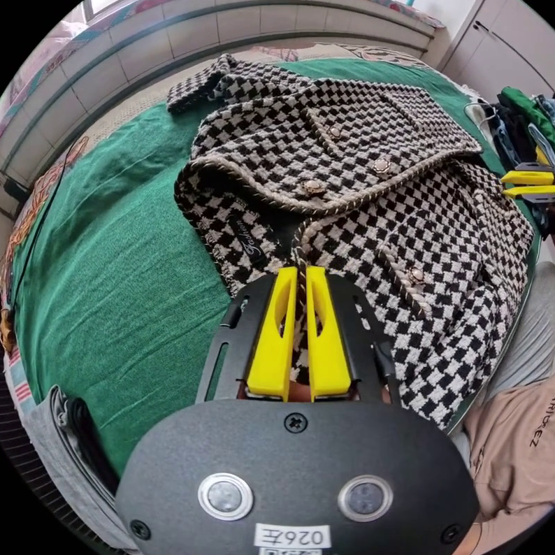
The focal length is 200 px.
- Under 6 in from the camera, the surface at <405, 186>? (Y/N)
= N
- Determine the distance from the surface at <438, 304> to the surface at <410, 187>. Use inches. Digits only.
= 7.7
- What is the true 3D distance from the surface at <405, 186> to the surface at <210, 335>? Use inches. Digits only.
= 14.2
- The surface at <257, 211> from the surface at <416, 140>, distance? Use inches. Digits only.
= 14.7
- What's the camera depth reading for the surface at <416, 140>? Use inches. Digits only.
= 11.1
